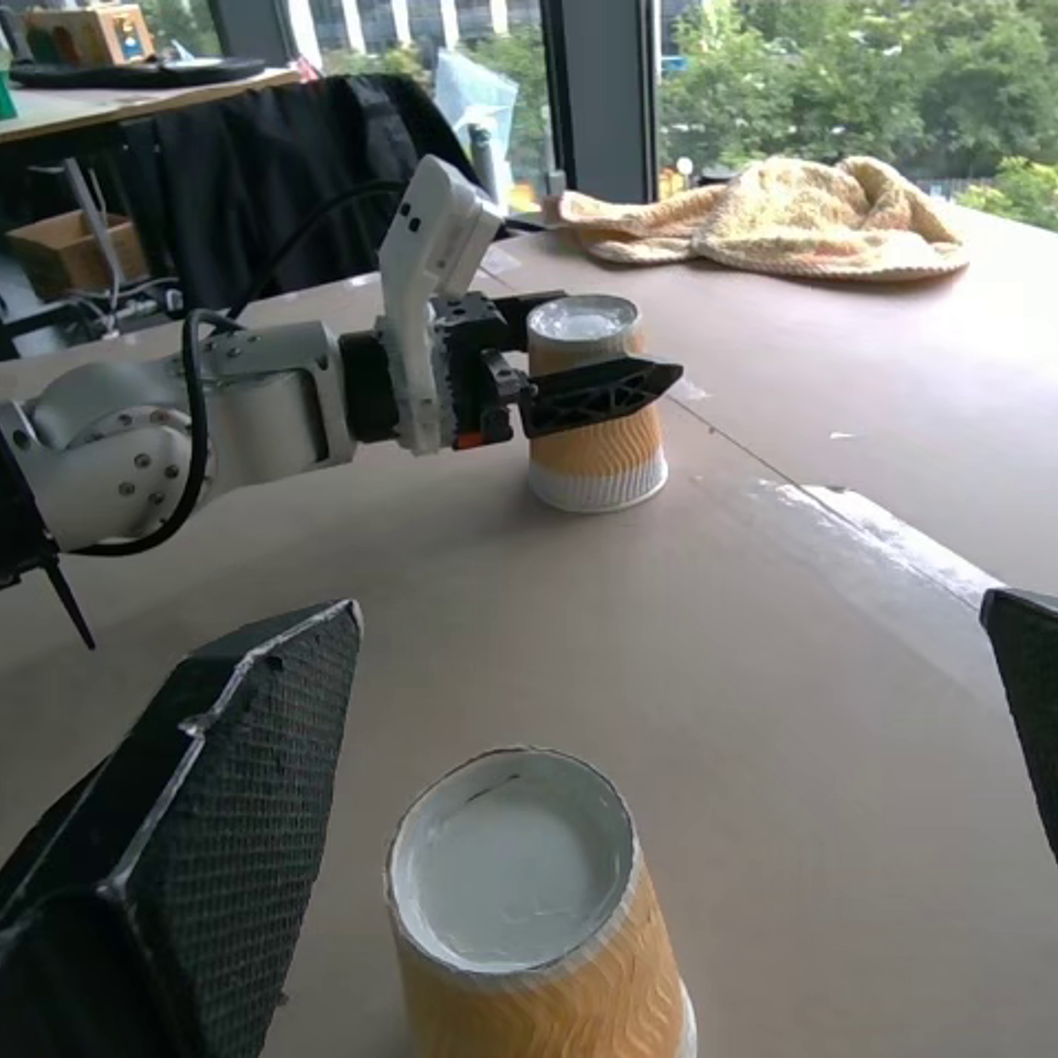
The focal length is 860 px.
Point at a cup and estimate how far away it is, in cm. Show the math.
Location: (534, 946)
Edges: (394, 941), (652, 893)
Apparent size = √((652 − 394)² + (941 − 893)²) = 262 px
Real size ≈ 5.3 cm
Distance = focal length × real size / apparent size = 860 × 5.3 / 262 = 17.4 cm
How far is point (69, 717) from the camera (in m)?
0.326
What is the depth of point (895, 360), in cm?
51.2
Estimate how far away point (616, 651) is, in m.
0.335
